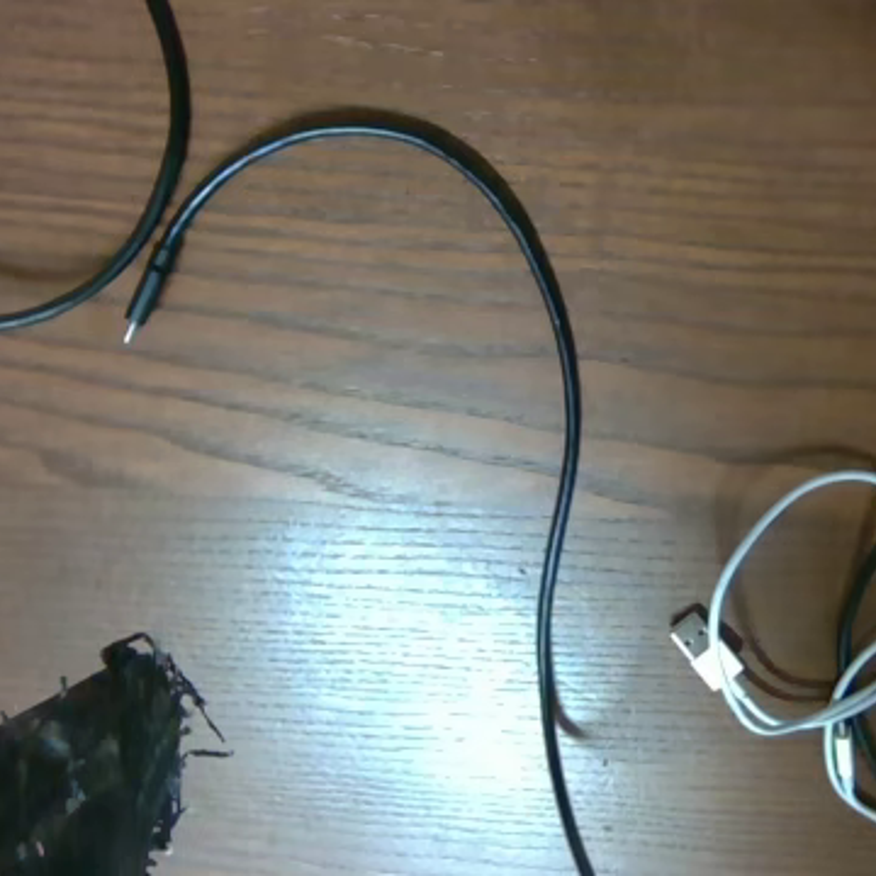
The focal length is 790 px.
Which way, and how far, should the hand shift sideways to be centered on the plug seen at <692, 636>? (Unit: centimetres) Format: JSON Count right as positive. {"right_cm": 4.8}
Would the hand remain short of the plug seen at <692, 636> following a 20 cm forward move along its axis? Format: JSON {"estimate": false}
